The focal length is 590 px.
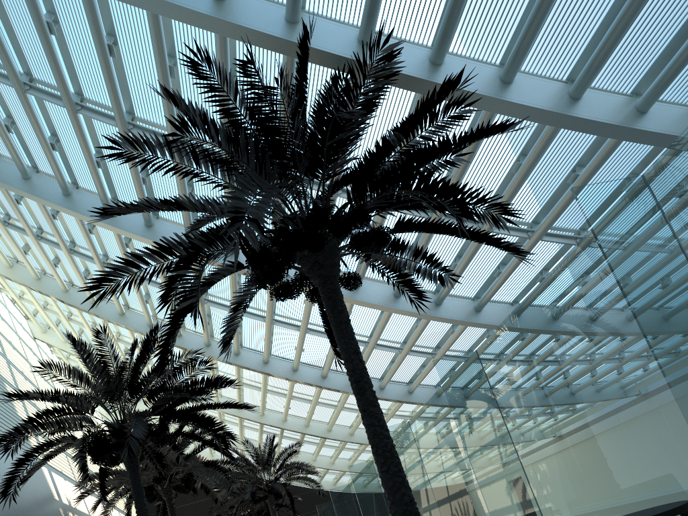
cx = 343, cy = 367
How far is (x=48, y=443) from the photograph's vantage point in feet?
36.1

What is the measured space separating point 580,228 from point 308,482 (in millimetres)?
16976

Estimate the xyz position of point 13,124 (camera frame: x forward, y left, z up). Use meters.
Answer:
(11.85, 6.69, 4.90)

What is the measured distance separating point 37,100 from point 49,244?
570 cm

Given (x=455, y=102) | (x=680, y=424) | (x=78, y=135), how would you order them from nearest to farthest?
(x=680, y=424) → (x=455, y=102) → (x=78, y=135)

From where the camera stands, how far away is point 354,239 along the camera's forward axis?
6667mm

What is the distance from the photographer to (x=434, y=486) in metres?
8.41

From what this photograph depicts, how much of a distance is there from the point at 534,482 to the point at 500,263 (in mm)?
7497

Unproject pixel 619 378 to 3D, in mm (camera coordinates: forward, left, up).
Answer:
(4206, -1976, -83)

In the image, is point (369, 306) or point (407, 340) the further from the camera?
point (407, 340)

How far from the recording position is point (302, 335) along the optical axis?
1615cm

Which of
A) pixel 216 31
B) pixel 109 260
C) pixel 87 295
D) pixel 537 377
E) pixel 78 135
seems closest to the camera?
pixel 537 377

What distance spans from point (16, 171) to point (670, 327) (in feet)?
45.6

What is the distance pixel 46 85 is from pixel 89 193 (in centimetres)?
306

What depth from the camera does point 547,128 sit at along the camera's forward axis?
833 cm

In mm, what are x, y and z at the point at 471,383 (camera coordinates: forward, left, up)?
(6073, -1327, -169)

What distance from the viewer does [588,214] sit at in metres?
3.42

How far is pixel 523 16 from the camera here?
7224mm

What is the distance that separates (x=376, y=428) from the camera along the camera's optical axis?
6.26 meters

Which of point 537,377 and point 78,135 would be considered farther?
point 78,135

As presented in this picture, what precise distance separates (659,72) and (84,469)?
1018cm

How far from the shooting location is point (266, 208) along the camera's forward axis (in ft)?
17.0

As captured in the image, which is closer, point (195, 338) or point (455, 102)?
point (455, 102)
